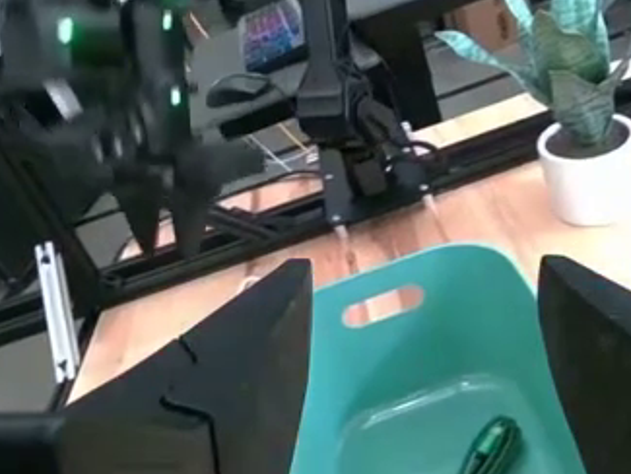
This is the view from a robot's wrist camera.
claw tip to the teal plastic bin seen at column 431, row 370 distance (centimetres): 39.5
